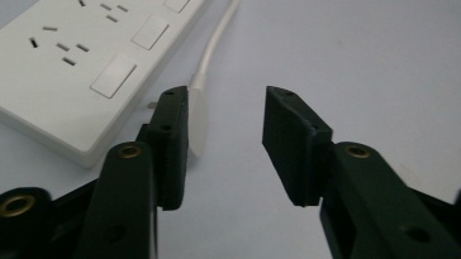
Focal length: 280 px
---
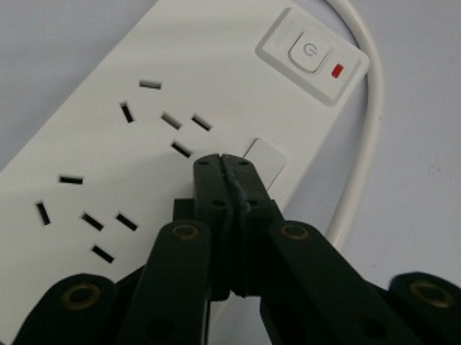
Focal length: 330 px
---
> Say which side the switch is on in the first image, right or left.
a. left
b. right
a.
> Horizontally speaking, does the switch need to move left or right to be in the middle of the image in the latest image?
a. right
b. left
b.
